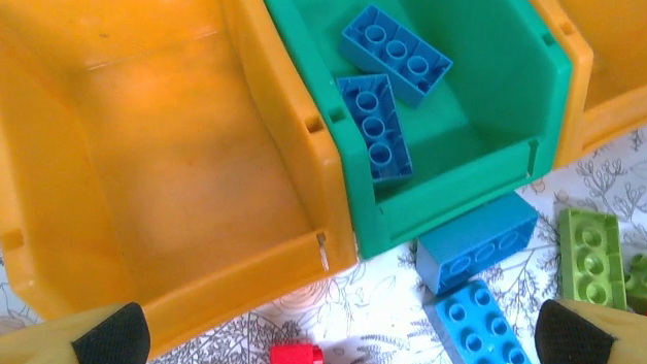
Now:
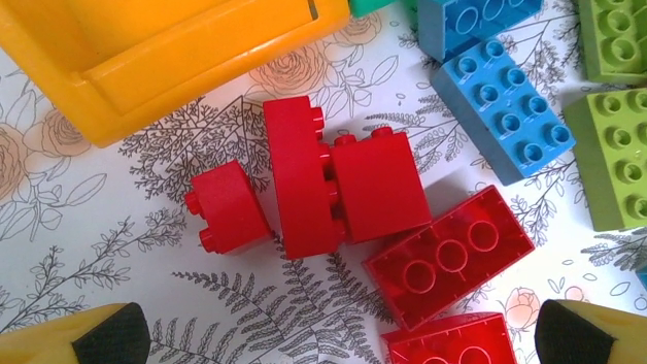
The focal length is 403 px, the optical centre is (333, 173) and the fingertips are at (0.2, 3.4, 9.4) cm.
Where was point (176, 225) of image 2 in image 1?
out of view
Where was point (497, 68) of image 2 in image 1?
[483, 313]
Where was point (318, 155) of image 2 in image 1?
out of view
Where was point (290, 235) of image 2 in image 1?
out of view
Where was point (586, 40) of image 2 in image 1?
[565, 273]
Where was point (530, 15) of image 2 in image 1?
[517, 251]
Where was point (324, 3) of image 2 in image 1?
[334, 256]
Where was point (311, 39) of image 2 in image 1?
[320, 279]
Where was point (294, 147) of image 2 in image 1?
out of view
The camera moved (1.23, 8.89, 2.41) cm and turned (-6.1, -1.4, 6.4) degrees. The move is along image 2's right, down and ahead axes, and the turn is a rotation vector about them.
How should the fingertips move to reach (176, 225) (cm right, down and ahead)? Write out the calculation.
In image 1: out of view, so can't triangulate
Depth ≈ 17.9 cm
Right of the camera = (x - centre x) * depth / focal length = (176 - 333) * 17.9 / 403 = -7.0 cm
Down from the camera = (y - centre y) * depth / focal length = (225 - 173) * 17.9 / 403 = 2.3 cm
Offset = (right, down, depth) - fingertips = (-7.0, 2.3, 17.9) - (0.2, 3.4, 9.4) = (-7.2, -1.1, 8.5) cm
Would the fingertips close on that exact spot? no
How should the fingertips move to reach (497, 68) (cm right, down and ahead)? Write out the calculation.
In image 1: (483, 313)
Lens distortion: small
With the camera's turn undone = (483, 313) rotated by (6.1, 1.4, -6.4) degrees = (502, 250)
Disparity in y = 250 - 68 = 182 px
Pixels from centre = 250 - 173 = 77 px
Depth = (focal length * move down - pixels from centre * move ahead) / disparity = (403 * 8.89 - 77 * 2.41) / 182 = (3582.67 - 185.57) / 182 = 3397.1 / 182 = 18.7 cm
Right of the camera = (x - centre x) * depth / focal length = (497 - 333) * 18.7 / 403 = 7.6 cm
Down from the camera = (y - centre y) * depth / focal length = (68 - 173) * 18.7 / 403 = -4.9 cm
Offset = (right, down, depth) - fingertips = (7.6, -4.9, 18.7) - (0.2, 3.4, 9.4) = (7.4, -8.3, 9.3) cm
Would the fingertips close on that exact spot? no
